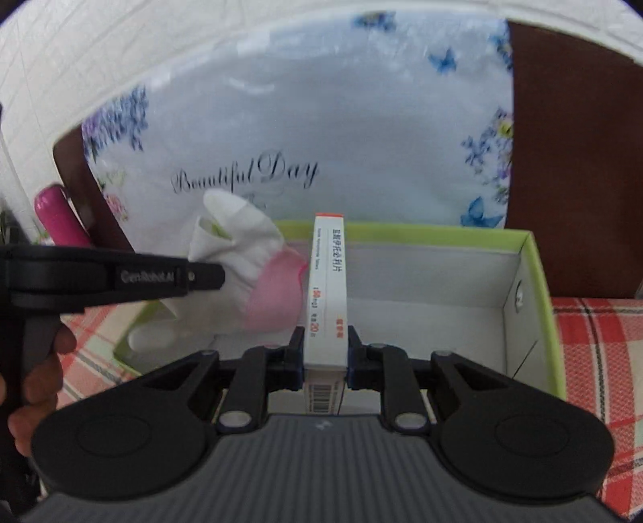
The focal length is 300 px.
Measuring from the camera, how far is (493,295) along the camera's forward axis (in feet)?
0.737

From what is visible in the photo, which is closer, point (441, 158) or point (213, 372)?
point (213, 372)

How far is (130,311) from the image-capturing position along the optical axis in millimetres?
341

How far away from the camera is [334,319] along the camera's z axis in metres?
0.113

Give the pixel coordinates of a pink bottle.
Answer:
(60, 221)

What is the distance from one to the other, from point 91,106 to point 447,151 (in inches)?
17.26

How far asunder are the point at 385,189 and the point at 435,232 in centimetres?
5.5

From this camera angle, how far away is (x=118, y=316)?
0.336m

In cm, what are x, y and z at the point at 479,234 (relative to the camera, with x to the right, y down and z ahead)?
(11.4, -2.0, 19.6)

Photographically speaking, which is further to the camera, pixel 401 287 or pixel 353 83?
pixel 401 287

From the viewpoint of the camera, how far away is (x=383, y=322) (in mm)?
254

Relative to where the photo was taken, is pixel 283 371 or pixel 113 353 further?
pixel 113 353

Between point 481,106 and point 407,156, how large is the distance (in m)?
0.070

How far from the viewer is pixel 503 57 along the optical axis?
139 mm

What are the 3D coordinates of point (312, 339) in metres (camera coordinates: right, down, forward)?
(-0.004, 0.028, 0.105)

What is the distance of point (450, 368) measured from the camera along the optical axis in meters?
0.078

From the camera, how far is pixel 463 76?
158 millimetres

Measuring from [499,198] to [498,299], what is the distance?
0.086 meters

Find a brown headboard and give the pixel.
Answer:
(575, 160)
